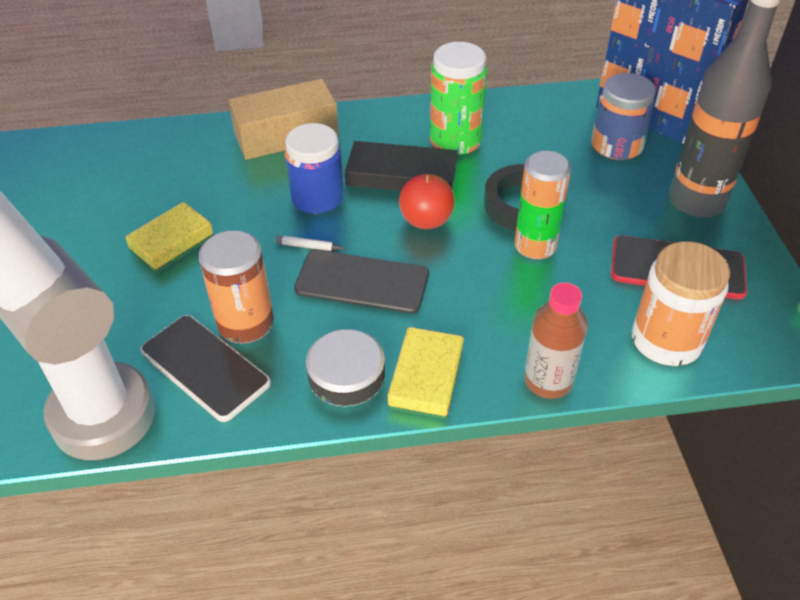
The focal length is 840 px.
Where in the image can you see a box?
[280,115]

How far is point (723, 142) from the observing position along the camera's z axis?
1014 millimetres

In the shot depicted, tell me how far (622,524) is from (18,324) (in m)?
1.399

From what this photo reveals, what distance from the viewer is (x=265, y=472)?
1.866 meters

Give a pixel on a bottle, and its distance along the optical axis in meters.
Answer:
(556, 343), 0.846 meters

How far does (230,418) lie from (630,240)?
0.538 meters

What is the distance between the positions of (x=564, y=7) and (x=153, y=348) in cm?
265.2

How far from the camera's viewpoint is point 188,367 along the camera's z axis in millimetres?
937

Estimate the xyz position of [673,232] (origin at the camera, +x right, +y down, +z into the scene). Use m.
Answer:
(0.351, -0.087, 1.085)

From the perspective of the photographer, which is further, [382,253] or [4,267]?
[382,253]

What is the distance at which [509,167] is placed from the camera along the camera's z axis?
113.6 centimetres

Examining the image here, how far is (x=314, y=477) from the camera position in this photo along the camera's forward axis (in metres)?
1.857

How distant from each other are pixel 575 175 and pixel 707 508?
961 mm

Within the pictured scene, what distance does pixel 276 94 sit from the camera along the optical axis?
1.192 meters

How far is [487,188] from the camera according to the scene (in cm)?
110.8

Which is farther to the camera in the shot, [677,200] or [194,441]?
[677,200]

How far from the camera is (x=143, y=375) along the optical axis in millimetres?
940

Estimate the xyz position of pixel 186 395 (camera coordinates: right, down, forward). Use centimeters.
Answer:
(-23.3, 10.4, 92.2)
